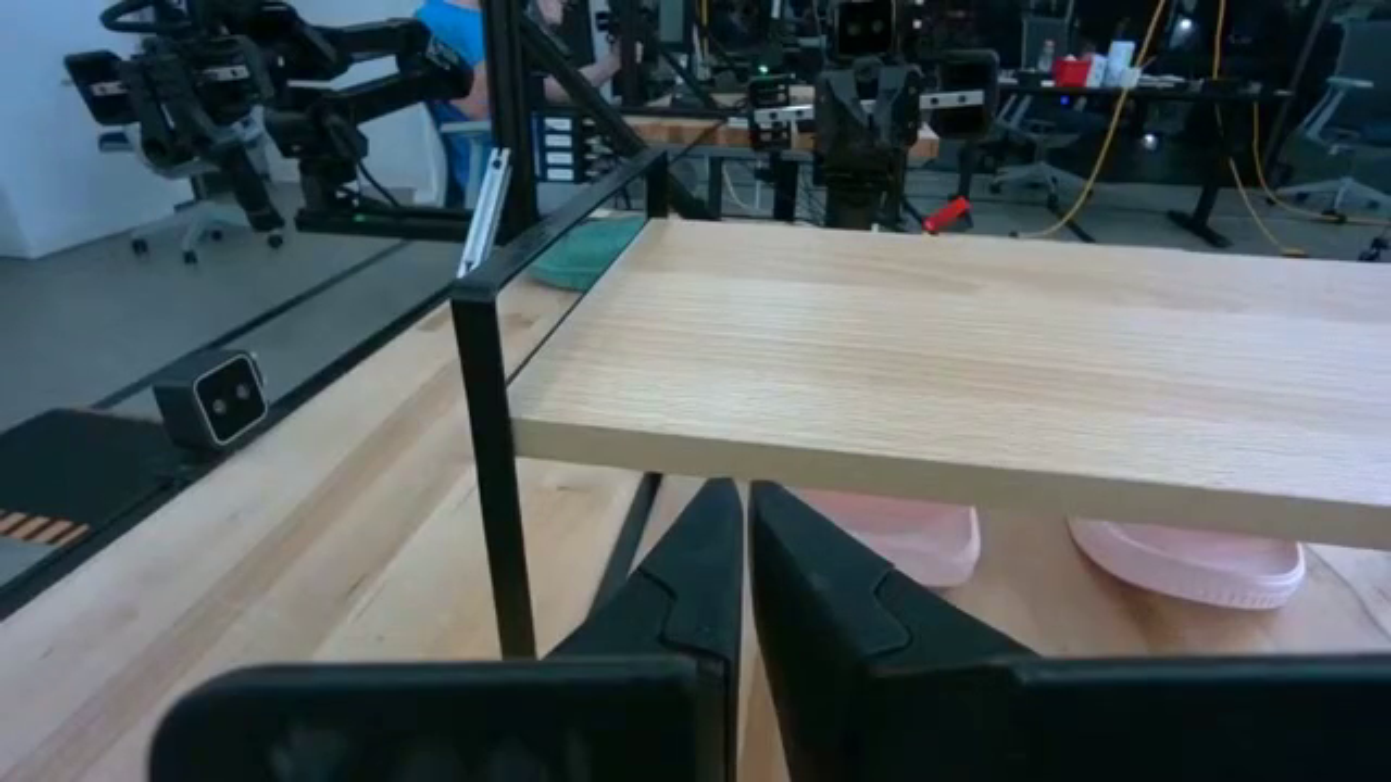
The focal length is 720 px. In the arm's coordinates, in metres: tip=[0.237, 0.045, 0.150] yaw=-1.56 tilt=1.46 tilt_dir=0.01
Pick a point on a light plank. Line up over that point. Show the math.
Light plank: at (1126, 383)
Spot straight below the gripper: (752, 613)
Gap right in the picture ≈ 0.110 m
Gap up in the picture ≈ 0.086 m
Picture right, in the arm's axes = (cos(yaw), sin(yaw)) = (cos(-1.56), sin(-1.56)) = (0.011, -1.000)
Picture up, in the arm's axes = (-sin(yaw), cos(yaw)) = (1.000, 0.011)
Move = gap right * picture right + gap up * picture up = 0.110 * (0.011, -1.000) + 0.086 * (1.000, 0.011) = (0.087, -0.109) m
New position = tip + move = (0.237, 0.045) + (0.087, -0.109) = (0.324, -0.064) m
Length of the move = sqrt(0.087^2 + (-0.109)^2) = 0.139 m
Lined up before moving (within 0.02 m)? 0.139 >= 0.02, so no
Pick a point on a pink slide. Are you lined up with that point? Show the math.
Pink slide: at (1233, 572)
Spot straight below the gripper: (752, 613)
Gap right in the picture ≈ 0.251 m
Gap up in the picture ≈ 0.173 m
Picture right, in the arm's axes = (cos(yaw), sin(yaw)) = (cos(-1.56), sin(-1.56)) = (0.011, -1.000)
Picture up, in the arm's axes = (-sin(yaw), cos(yaw)) = (1.000, 0.011)
Move = gap right * picture right + gap up * picture up = 0.251 * (0.011, -1.000) + 0.173 * (1.000, 0.011) = (0.176, -0.249) m
New position = tip + move = (0.237, 0.045) + (0.176, -0.249) = (0.413, -0.204) m
Length of the move = sqrt(0.176^2 + (-0.249)^2) = 0.305 m
Lined up (within 0.02 m)? 0.305 >= 0.02, so no
